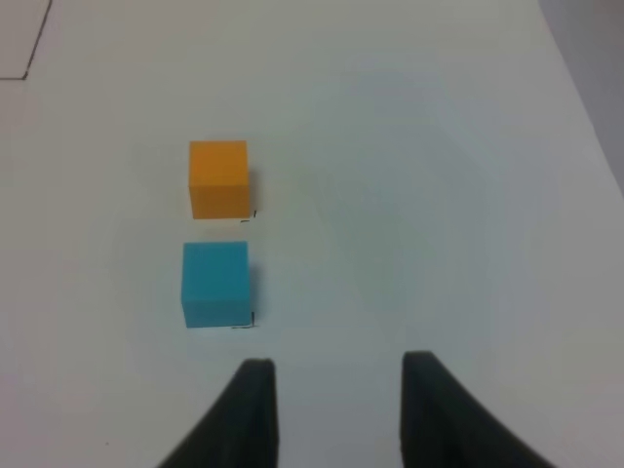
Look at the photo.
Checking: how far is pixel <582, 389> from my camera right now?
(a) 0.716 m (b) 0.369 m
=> b
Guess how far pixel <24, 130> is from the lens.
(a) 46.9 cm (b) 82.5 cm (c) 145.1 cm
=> a
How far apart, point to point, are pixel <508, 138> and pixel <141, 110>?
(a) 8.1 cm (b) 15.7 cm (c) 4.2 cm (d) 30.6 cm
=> d
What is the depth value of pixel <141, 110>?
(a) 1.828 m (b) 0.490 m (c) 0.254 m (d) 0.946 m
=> b
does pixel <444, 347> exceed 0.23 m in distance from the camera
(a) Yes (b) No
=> a
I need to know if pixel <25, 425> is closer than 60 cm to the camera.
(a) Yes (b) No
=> a
